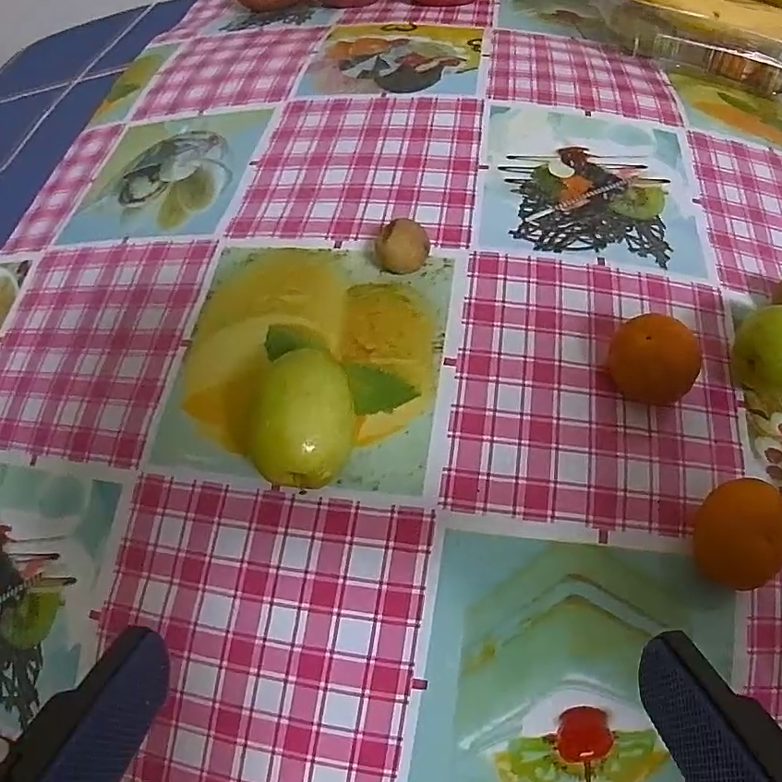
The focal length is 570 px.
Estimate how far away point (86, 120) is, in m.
0.322
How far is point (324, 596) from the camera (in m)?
0.189
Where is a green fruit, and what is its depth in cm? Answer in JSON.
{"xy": [299, 445], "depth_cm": 17.7}
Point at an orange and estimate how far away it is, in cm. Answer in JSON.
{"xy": [746, 521], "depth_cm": 15.8}
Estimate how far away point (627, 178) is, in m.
0.252
